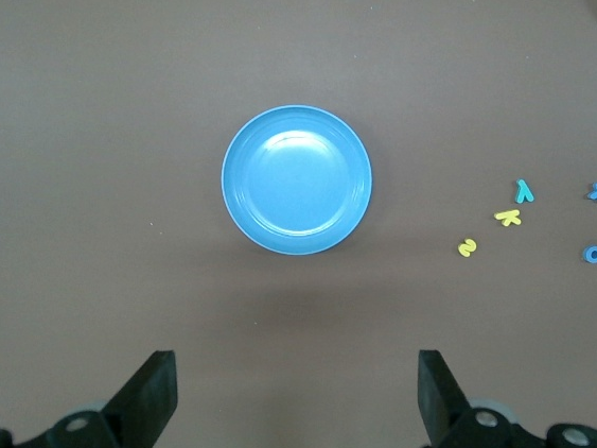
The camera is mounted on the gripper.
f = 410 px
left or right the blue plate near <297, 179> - left
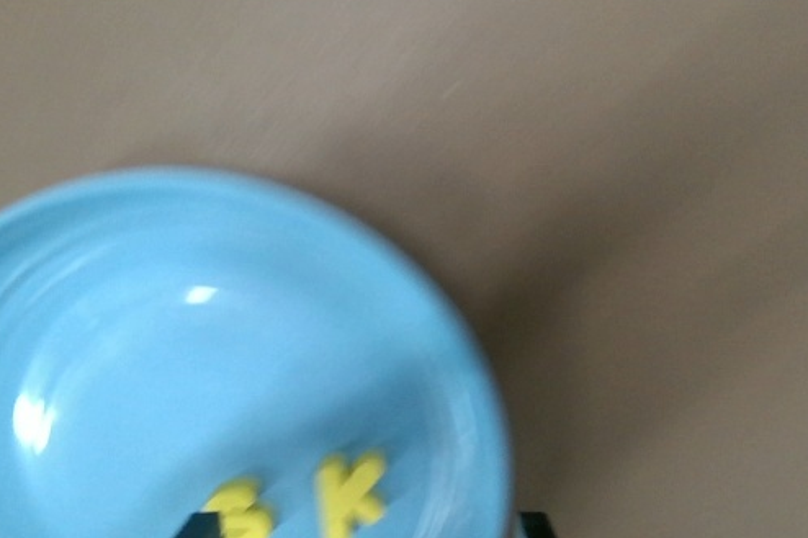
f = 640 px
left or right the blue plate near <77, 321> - left
